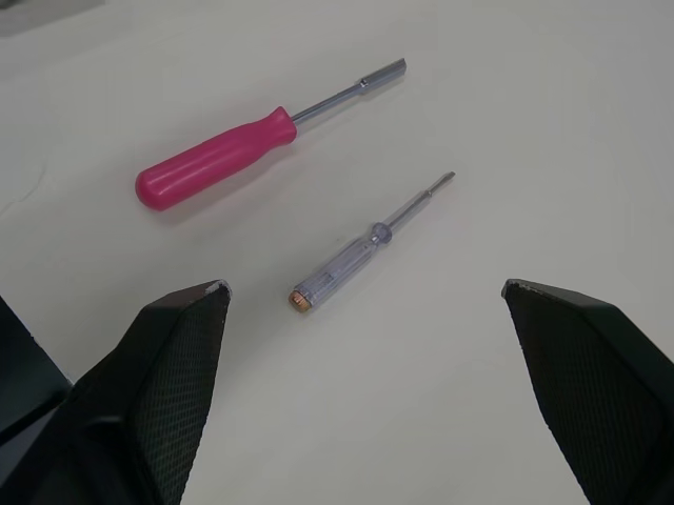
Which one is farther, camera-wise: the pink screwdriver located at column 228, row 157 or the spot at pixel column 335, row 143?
the spot at pixel column 335, row 143
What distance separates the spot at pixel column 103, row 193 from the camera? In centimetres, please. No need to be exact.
~21 centimetres
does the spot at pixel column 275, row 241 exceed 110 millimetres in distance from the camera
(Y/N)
Y
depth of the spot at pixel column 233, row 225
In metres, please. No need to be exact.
~0.23 metres
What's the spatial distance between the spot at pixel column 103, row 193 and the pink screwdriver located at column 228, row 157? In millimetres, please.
~65 millimetres
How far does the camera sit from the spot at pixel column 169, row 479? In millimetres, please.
~65 millimetres
